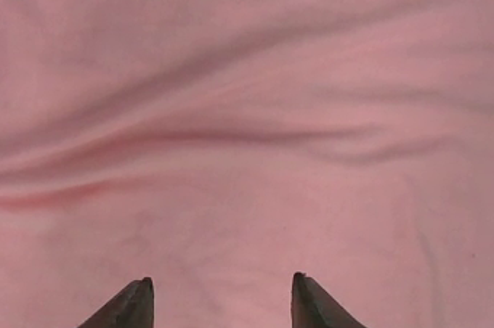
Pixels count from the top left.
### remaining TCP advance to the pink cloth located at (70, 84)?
To be level with the pink cloth located at (70, 84), the gripper must still advance 13.9 centimeters.

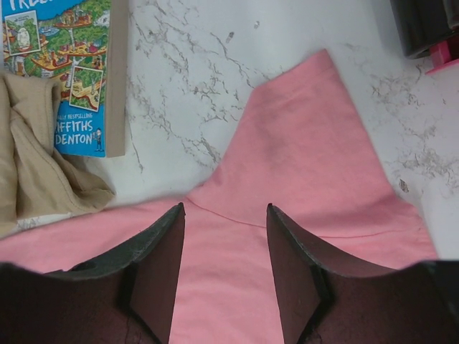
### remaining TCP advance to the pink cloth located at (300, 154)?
To be level with the pink cloth located at (300, 154), the gripper must still advance 9.6 centimeters.

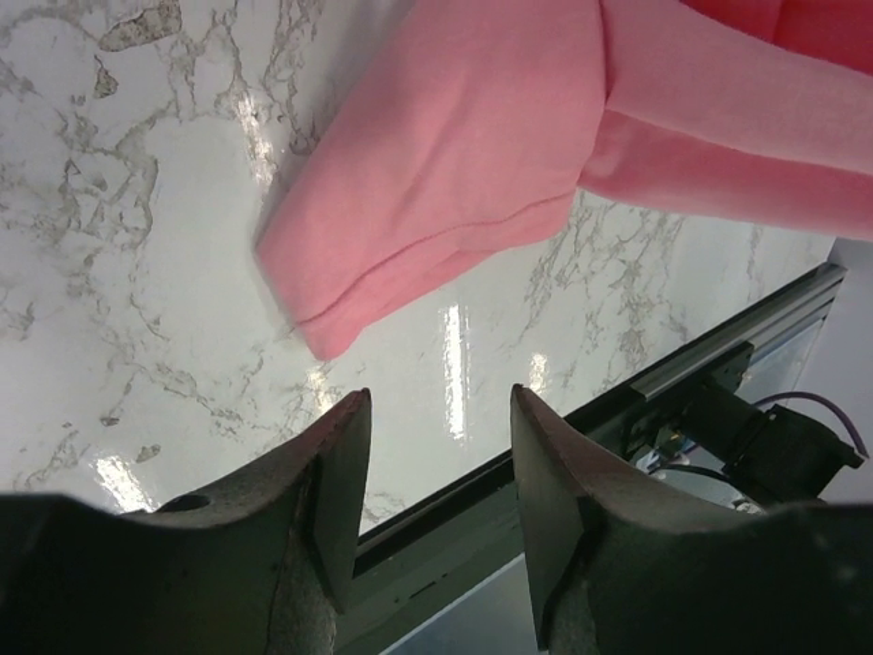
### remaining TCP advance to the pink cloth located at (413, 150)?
To be level with the pink cloth located at (413, 150), the gripper must still advance 10.6 centimeters.

